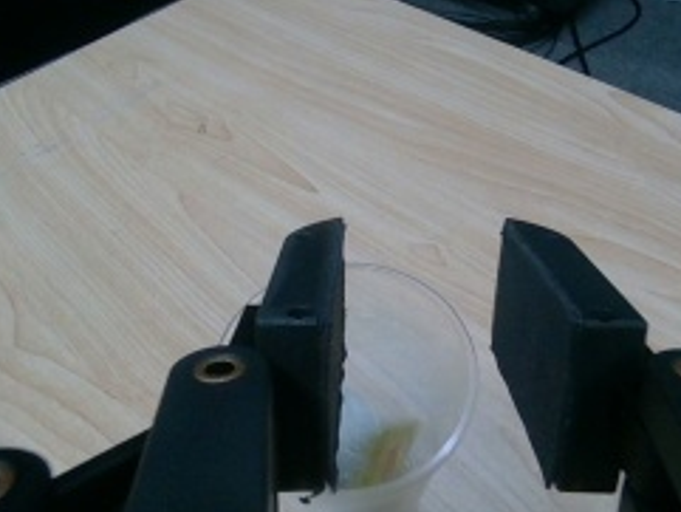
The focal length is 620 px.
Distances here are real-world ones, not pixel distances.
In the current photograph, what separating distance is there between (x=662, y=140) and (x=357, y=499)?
309 mm

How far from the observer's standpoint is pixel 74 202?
346 mm

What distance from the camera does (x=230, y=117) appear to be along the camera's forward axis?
39.0 centimetres

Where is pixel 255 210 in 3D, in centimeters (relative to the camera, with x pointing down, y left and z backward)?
(-2.5, 4.6, -33.6)

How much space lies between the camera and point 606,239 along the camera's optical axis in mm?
310

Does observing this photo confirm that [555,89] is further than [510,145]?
Yes

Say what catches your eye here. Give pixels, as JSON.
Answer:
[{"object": "small clear plastic cup", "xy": [371, 417]}]

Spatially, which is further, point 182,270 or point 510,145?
point 510,145

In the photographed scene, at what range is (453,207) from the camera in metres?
0.330

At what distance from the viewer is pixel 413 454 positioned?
15.0 centimetres

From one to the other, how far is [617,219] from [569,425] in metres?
0.275

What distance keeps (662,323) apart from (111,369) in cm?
24.9

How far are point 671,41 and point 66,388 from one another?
1657 millimetres

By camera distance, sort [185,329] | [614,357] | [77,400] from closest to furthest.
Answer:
[614,357] → [77,400] → [185,329]

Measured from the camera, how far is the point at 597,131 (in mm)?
367

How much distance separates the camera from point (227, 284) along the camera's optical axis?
0.303 m

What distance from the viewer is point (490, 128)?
14.67 inches

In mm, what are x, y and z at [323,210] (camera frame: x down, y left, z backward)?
(-25, 9, -334)
